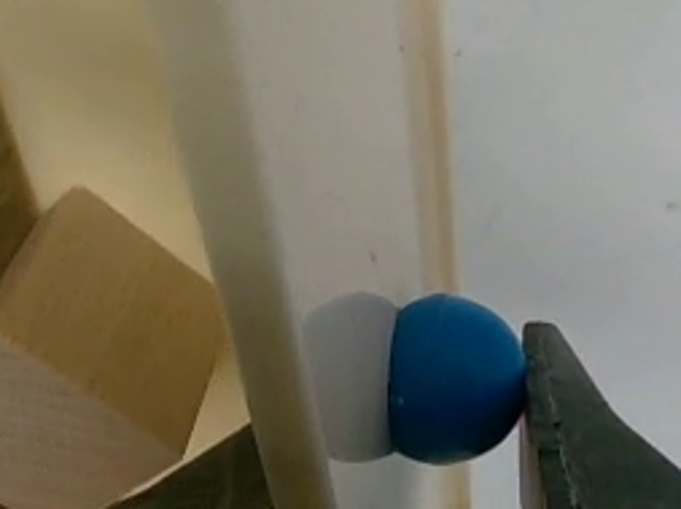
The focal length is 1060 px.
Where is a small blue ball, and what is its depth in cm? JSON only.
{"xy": [458, 367], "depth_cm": 12.2}
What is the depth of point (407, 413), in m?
0.122
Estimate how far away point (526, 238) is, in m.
0.370
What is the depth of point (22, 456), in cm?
15.1
